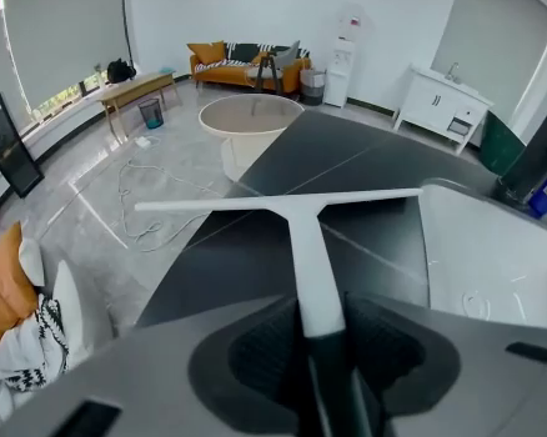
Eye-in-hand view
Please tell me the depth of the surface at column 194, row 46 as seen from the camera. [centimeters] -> Approximately 203.3 centimeters.
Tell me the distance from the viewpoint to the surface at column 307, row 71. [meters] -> Depth: 1.897 meters.
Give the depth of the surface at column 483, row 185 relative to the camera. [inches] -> Somewhere near 6.9 inches.
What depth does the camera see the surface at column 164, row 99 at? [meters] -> 2.274 meters or so.
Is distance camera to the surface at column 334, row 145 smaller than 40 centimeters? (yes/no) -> Yes.
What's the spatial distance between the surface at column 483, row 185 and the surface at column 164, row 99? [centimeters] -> Roughly 323.9 centimeters in a straight line.
